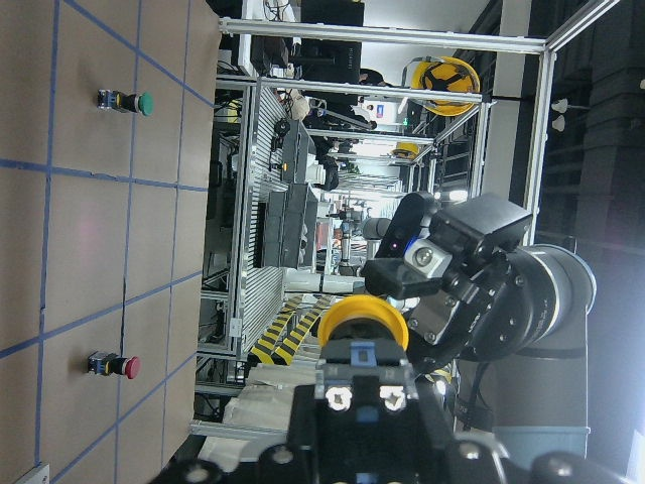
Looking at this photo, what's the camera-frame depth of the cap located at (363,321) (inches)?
8.0 inches

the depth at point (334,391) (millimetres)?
142 millimetres

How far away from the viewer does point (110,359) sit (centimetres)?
81.7 centimetres

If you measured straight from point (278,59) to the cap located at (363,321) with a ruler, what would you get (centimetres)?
206.1 centimetres

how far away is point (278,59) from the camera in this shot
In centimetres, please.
206.9 centimetres

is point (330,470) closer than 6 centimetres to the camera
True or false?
false

